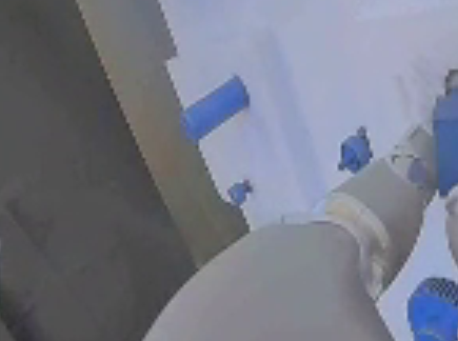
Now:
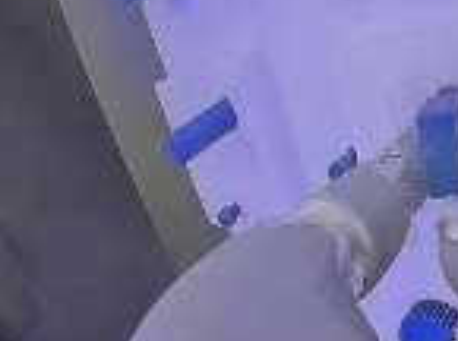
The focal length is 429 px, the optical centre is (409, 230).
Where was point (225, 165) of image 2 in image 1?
[237, 143]
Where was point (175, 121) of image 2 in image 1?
[187, 99]
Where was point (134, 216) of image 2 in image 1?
[144, 192]
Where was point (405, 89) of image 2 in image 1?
[415, 71]
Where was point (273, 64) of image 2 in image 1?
[285, 44]
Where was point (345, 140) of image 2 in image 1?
[356, 119]
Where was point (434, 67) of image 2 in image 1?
[444, 50]
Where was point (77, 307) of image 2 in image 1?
[88, 283]
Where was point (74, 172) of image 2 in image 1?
[85, 148]
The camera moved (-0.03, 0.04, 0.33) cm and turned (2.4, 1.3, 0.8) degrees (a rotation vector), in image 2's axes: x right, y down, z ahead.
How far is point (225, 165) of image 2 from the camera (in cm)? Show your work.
Same point in image 1: (237, 143)
Lens distortion: too large to triangulate
Estimated depth ≈ 27.2 cm
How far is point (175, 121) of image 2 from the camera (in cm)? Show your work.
Same point in image 1: (187, 99)
Lens distortion: too large to triangulate
Estimated depth ≈ 29.9 cm
